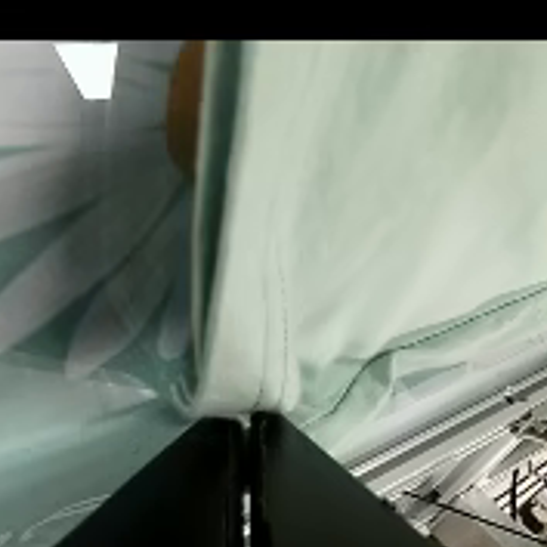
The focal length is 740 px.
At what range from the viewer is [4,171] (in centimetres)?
9.4

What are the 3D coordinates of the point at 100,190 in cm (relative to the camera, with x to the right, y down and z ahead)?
(-2.5, -1.2, 10.6)

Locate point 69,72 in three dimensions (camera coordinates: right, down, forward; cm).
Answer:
(-2.4, -2.4, 9.0)

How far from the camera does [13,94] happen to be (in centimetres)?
8.7

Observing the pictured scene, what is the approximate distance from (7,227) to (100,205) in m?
0.01

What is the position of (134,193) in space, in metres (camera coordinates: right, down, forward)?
(-0.021, -0.012, 0.110)

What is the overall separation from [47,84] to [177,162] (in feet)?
0.09

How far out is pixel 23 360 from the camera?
123 mm

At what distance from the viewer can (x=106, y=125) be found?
3.87 inches

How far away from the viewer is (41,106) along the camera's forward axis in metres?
0.09

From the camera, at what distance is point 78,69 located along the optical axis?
9.0 centimetres

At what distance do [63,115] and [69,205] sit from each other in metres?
0.01

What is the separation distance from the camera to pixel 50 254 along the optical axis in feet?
0.36

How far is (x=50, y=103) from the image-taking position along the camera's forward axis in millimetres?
91

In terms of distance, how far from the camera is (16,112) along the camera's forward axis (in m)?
0.09
